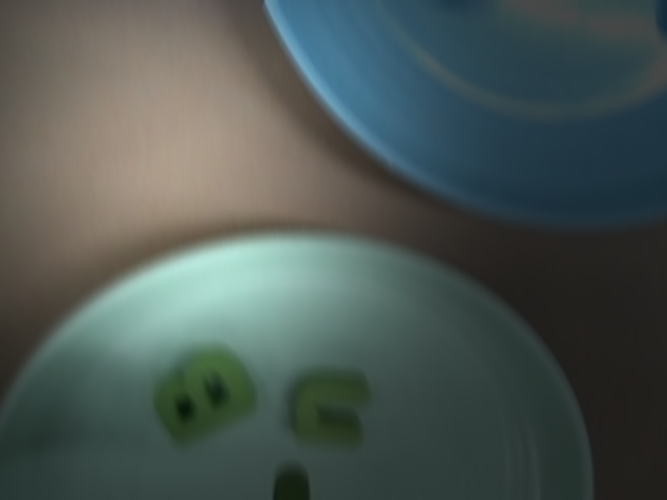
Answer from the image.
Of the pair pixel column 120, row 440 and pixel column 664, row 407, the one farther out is pixel column 664, row 407.
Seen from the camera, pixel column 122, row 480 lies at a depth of 214 millimeters.
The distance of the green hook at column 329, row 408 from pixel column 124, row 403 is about 67 millimeters.
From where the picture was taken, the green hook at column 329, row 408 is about 222 millimeters away.
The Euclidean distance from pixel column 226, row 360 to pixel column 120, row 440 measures 45 millimeters.
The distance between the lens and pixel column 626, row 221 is 199 millimeters.
